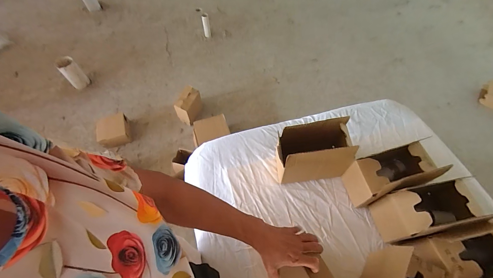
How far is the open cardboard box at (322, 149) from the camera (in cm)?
62.5
